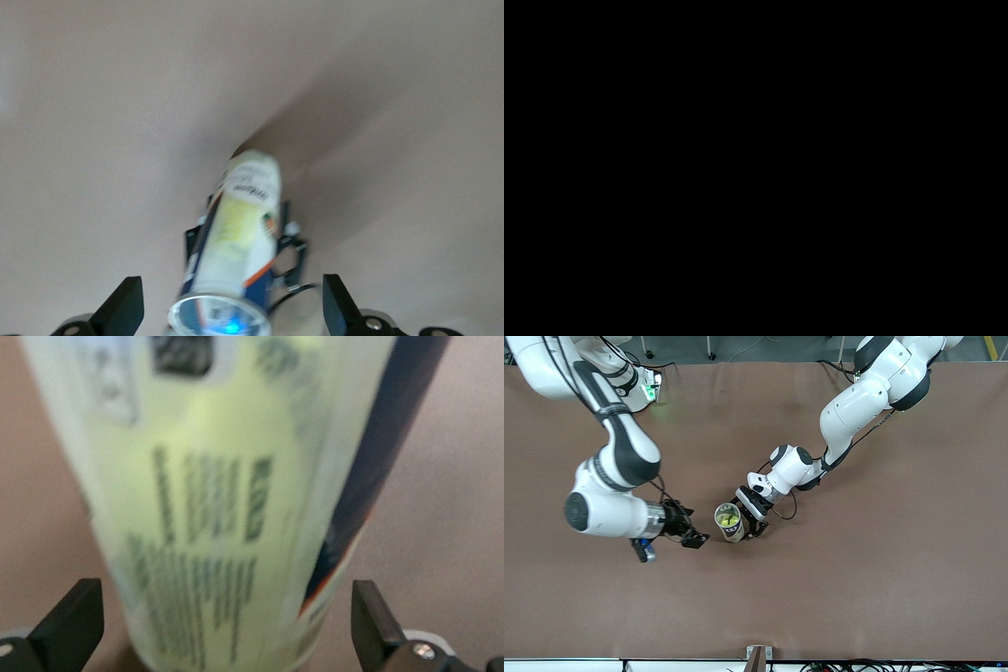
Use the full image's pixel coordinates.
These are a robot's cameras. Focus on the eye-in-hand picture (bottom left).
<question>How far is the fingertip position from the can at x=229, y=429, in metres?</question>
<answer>0.129 metres.</answer>
